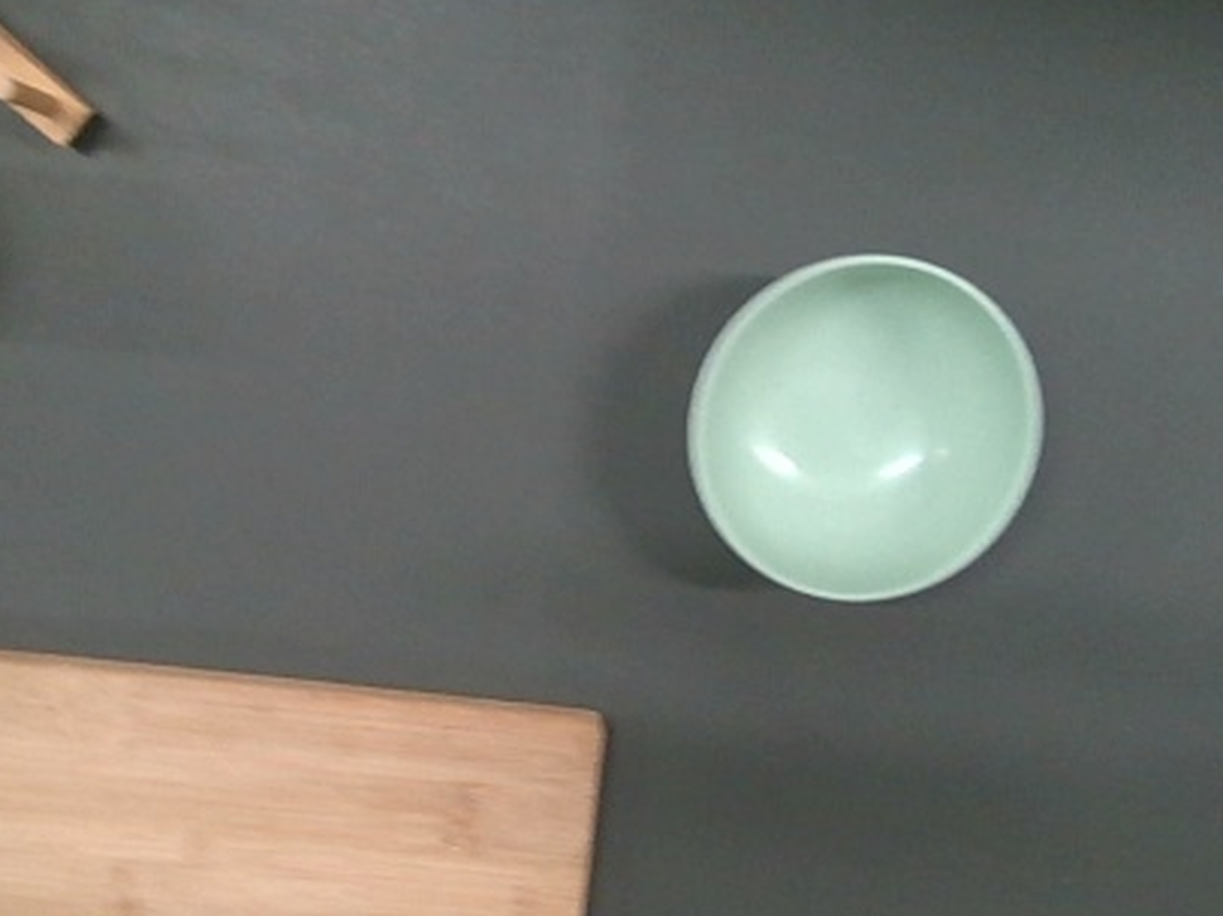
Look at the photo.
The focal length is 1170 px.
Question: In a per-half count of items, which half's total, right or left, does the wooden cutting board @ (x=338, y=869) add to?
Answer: Left.

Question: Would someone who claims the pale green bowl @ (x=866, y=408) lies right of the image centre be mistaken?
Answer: No.

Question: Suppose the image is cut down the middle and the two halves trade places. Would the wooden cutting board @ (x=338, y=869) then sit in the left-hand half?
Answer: No.

